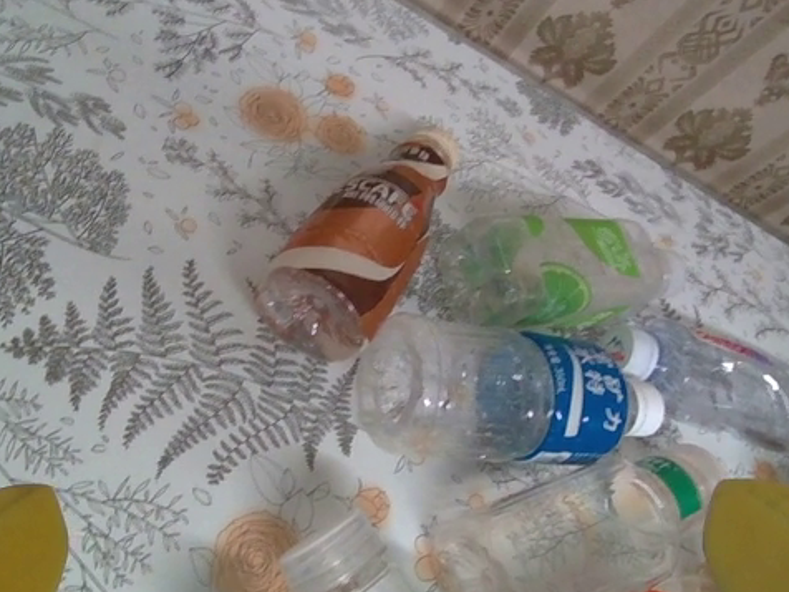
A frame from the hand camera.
### If the arm must grab whichever item is horizontally nearer the right edge of the image, which does it take, the cream cap @ (431, 143) or the green label @ (557, 267)?
A) the green label
B) the cream cap
A

### With the origin at the green label @ (557, 267) and x increasing to the right in the image, is the cream cap @ (431, 143)'s x coordinate positive or negative?
A) positive
B) negative
B

